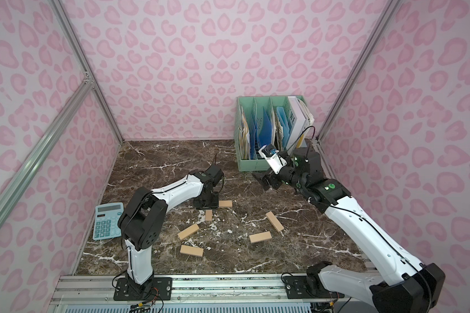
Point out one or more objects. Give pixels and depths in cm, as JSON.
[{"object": "wooden block", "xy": [186, 232], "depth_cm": 87.9}, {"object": "wooden block", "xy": [264, 236], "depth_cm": 86.9}, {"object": "wooden block angled right", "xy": [277, 224], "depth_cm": 89.2}, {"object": "wooden block", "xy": [190, 250], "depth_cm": 83.0}]
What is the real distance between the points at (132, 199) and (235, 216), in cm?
53.9
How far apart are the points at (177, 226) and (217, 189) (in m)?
0.25
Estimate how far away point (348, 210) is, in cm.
47.9
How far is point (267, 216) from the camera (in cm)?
92.2
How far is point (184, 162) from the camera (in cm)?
113.3
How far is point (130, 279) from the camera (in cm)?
63.9
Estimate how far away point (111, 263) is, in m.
0.81
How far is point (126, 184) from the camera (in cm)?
104.6
